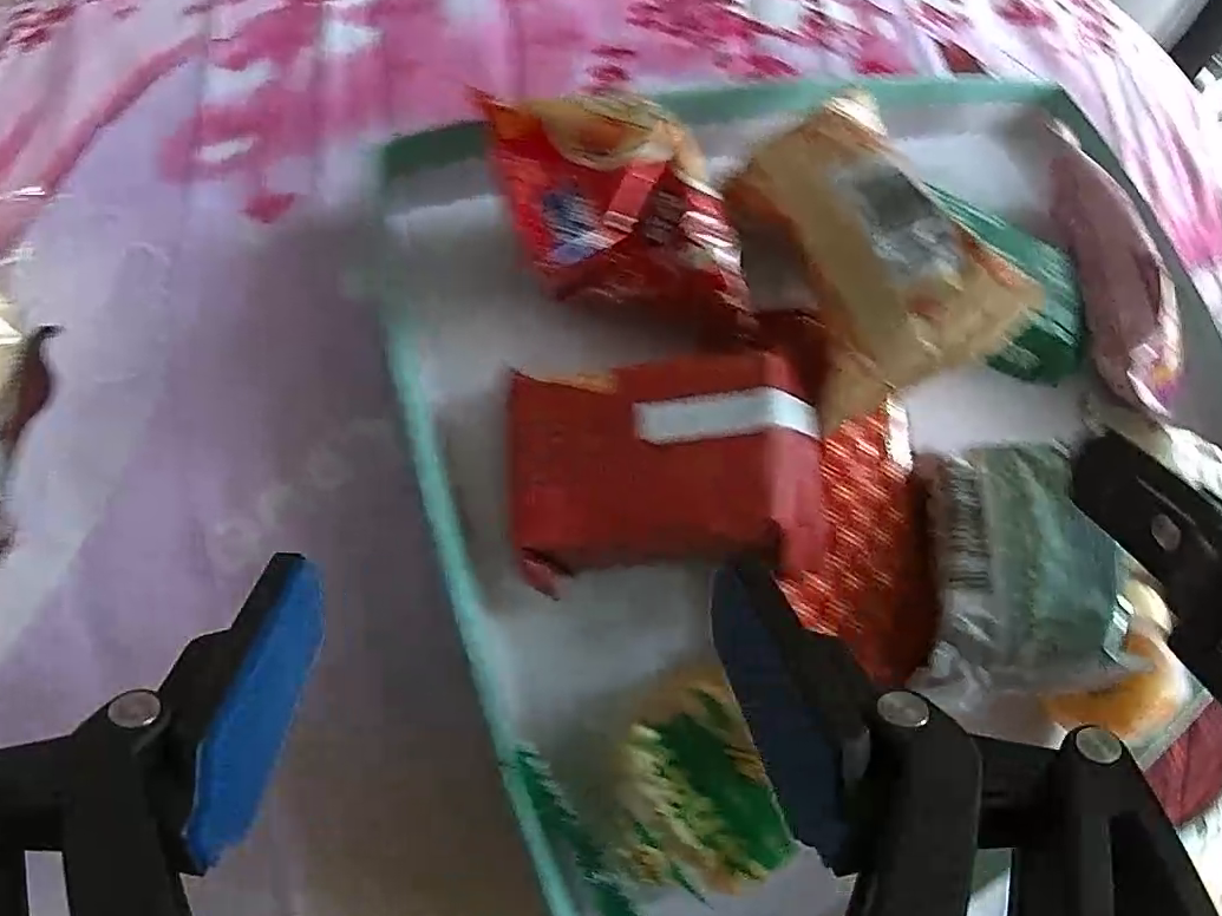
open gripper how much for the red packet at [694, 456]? Just about 4.3 cm.
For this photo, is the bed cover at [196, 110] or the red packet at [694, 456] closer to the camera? It's the red packet.
